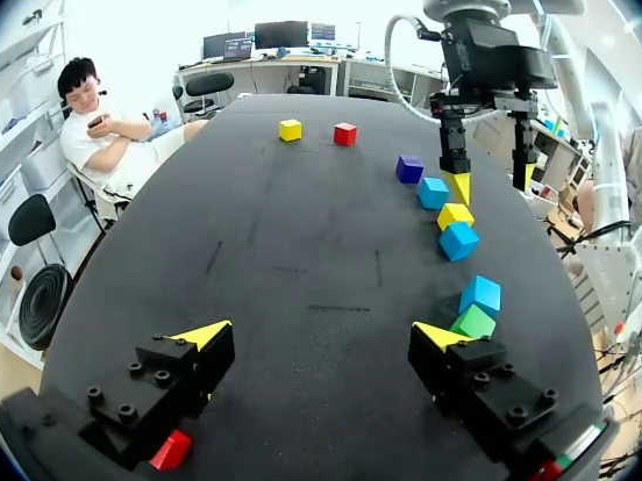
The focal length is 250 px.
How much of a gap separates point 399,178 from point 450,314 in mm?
217

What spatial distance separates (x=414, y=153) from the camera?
41.2cm

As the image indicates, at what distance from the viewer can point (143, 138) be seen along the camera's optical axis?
976 millimetres

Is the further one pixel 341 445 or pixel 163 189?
pixel 163 189

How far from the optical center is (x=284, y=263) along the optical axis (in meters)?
0.23

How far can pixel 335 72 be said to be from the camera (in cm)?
190.5

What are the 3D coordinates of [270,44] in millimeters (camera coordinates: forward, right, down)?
(2081, -575, -2222)

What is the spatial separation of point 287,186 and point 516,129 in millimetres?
292

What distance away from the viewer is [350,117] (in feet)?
1.70

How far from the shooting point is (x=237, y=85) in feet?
7.59

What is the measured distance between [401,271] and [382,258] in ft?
0.08

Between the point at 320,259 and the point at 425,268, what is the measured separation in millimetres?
108

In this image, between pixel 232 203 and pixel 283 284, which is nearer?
pixel 283 284

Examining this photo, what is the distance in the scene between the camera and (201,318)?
0.608 feet

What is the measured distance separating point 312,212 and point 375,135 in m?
0.28

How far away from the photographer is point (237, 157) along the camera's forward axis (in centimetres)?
36.9

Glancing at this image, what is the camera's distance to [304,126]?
0.47m

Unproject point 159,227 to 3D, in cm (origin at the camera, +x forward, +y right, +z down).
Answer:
(25.4, -19.8, -1.6)

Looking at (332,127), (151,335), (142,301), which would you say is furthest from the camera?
(332,127)

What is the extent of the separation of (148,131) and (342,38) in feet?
7.38

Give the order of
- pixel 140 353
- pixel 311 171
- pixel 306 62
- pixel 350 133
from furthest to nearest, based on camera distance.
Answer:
pixel 306 62
pixel 350 133
pixel 311 171
pixel 140 353

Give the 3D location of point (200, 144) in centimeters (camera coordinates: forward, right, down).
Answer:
(40.7, -23.3, -18.5)

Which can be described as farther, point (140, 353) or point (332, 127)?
point (332, 127)
